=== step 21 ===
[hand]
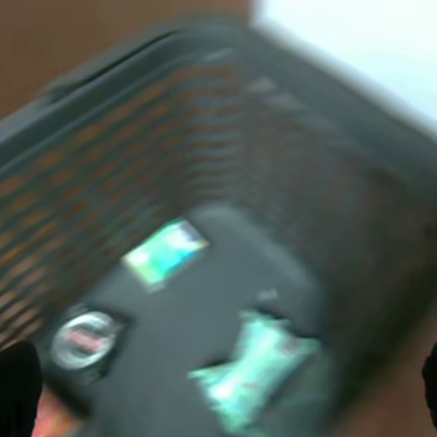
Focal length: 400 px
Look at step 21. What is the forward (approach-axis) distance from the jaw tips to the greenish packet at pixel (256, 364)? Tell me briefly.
24.0 cm forward.
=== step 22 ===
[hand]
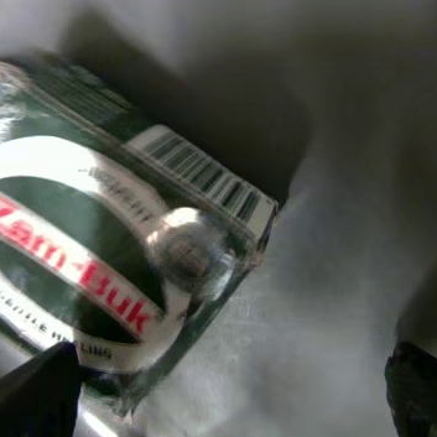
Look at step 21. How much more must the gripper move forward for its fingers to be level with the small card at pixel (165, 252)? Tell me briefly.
34.4 cm more.
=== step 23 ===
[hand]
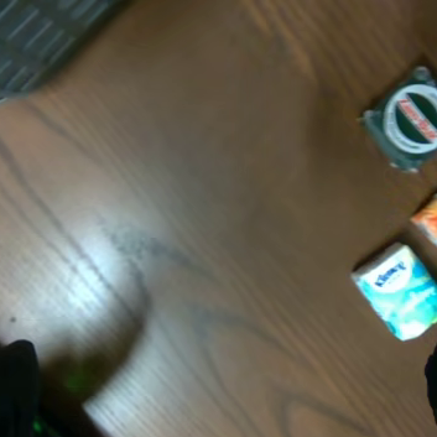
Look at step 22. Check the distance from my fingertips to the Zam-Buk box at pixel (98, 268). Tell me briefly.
Estimated at 3.9 cm.
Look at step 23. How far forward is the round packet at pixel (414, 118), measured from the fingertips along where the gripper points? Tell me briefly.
25.9 cm.
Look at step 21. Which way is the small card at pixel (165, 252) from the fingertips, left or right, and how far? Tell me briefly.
I'd say 7.7 cm left.
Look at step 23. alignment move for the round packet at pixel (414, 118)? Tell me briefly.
Move 15.0 cm right and 0.6 cm up.
